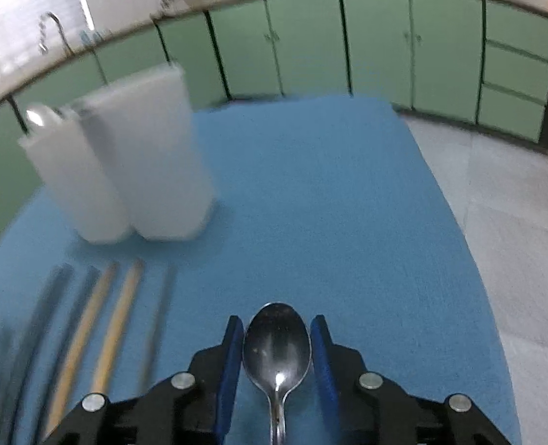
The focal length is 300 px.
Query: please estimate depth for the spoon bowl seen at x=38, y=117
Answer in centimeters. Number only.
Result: 19.9
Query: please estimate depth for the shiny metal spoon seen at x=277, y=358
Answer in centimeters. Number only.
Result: 11.1
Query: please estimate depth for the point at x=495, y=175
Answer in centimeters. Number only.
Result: 101.2
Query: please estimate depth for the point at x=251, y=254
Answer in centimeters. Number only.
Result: 20.0
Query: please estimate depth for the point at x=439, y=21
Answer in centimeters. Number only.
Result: 102.2
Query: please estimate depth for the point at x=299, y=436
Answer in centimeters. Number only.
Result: 10.9
